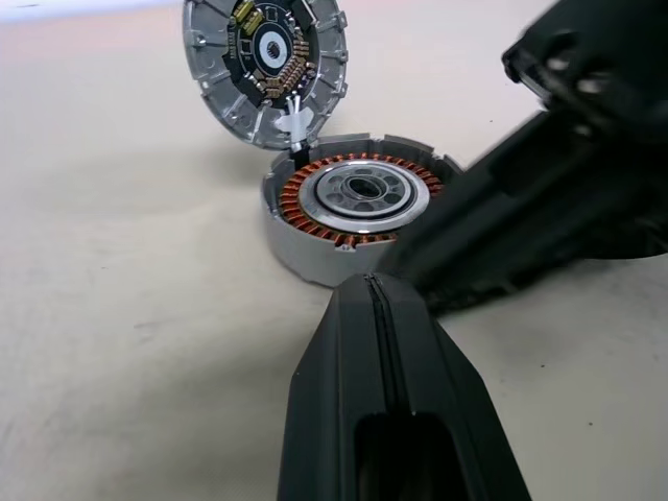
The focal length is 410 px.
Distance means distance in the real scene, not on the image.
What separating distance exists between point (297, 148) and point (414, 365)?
0.544 ft

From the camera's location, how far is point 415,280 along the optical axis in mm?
102

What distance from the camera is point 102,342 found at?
157mm

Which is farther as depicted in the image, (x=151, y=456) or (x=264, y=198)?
(x=264, y=198)

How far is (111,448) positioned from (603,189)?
0.152 meters

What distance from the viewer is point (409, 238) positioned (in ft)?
0.348

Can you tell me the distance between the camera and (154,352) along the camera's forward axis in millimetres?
153

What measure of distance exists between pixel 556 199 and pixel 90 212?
0.732 feet

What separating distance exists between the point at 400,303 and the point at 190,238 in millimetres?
150

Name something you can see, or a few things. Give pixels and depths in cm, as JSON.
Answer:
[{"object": "motor housing", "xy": [312, 245], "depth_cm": 16.2}, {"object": "lid", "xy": [264, 66], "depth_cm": 19.4}]

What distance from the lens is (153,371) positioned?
0.148 meters

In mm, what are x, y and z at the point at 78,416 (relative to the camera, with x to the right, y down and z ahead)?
(-84, 55, 135)

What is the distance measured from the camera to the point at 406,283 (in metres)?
0.099

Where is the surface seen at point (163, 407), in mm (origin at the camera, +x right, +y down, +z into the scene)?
(-57, 52, 137)

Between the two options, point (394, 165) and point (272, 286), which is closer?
point (272, 286)

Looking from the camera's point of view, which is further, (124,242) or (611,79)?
(124,242)

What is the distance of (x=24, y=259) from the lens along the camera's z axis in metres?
0.193

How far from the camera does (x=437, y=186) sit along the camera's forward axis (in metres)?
0.195
